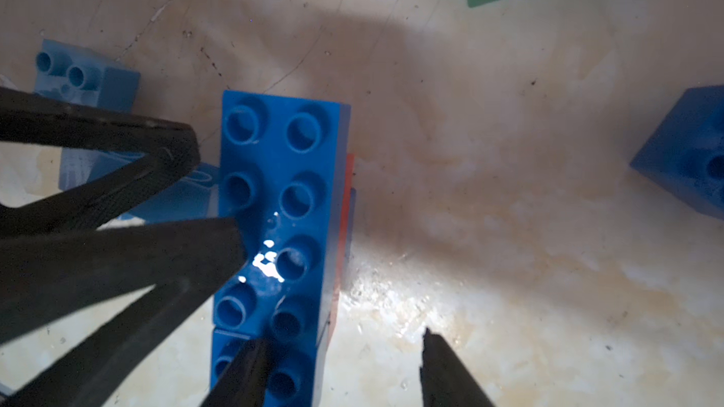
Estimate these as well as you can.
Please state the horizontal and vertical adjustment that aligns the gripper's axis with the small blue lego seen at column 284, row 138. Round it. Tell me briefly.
It needs 1 in left and 2 in up.
